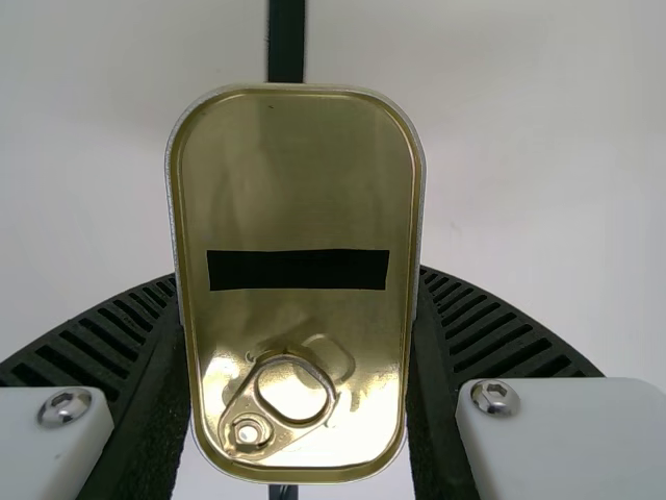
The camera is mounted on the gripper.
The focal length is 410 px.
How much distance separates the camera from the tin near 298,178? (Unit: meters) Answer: ~0.086 meters
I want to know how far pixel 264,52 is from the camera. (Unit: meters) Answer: ~0.204 meters
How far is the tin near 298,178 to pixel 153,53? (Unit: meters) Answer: ~0.166 meters
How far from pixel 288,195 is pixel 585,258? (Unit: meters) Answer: ~0.205 meters
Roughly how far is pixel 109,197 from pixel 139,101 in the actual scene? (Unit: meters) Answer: ~0.052 meters
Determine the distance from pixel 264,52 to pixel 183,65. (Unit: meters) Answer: ~0.041 meters
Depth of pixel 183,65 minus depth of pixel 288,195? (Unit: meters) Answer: ~0.118 meters
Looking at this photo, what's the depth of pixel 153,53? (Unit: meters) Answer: ~0.203 meters
